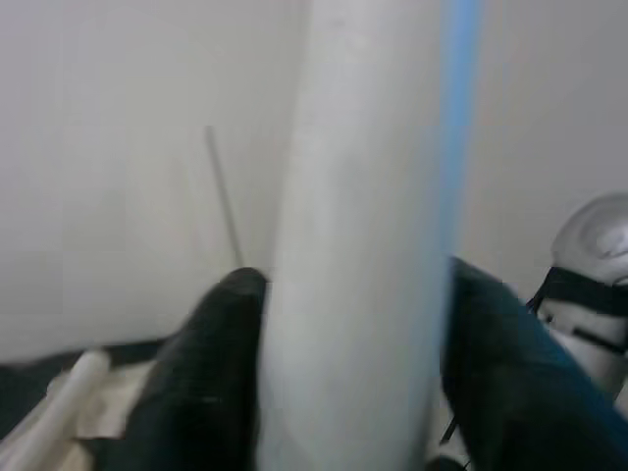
Looking at this photo, what's the depth of the spot at column 460, row 419 in centimeters? Return JSON. Answer: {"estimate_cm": 6.8}
Camera distance of the spot at column 484, row 298 in centimeters? Return JSON. Answer: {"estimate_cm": 7.0}
The spot at column 314, row 275 and the spot at column 599, row 266: which one is nearer to the camera? Return JSON. Answer: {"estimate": "spot at column 314, row 275"}
Find the depth of the spot at column 489, row 280. Answer in centimeters. Return JSON. Answer: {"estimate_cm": 7.4}
Distance from the spot at column 410, row 402 to the spot at column 585, row 269 in centimeters? Return JSON. Answer: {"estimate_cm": 24.2}
distance from camera to the spot at column 410, row 402 in centimeters? Return JSON. Answer: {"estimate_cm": 6.4}
